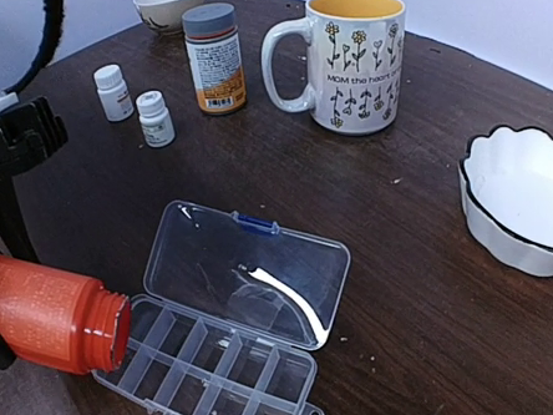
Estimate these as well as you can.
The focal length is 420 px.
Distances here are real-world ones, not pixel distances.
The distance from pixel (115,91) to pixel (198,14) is 12.8 centimetres.
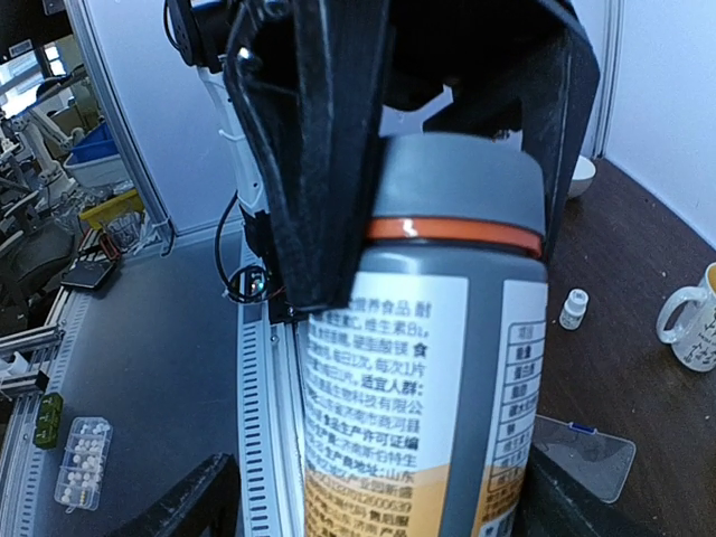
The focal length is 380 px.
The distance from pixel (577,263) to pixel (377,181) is 56.6 centimetres.
